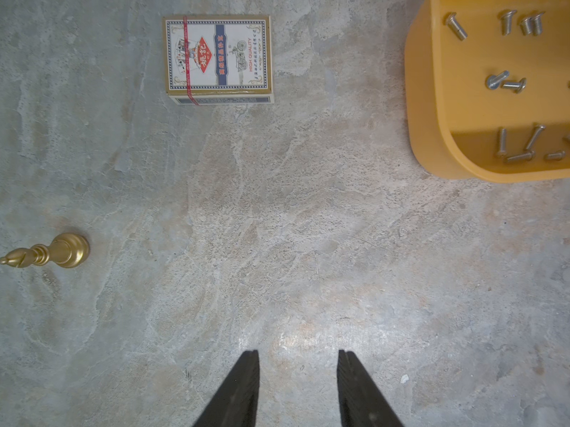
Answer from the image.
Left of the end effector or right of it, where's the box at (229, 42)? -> left
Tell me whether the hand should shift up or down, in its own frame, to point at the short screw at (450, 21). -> up
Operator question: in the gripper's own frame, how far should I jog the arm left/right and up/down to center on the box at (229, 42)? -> 0.057 m left and 0.124 m up
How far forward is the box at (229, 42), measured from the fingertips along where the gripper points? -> 0.173 m
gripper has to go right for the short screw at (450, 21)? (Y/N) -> Y
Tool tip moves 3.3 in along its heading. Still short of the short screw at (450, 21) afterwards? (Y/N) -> Y
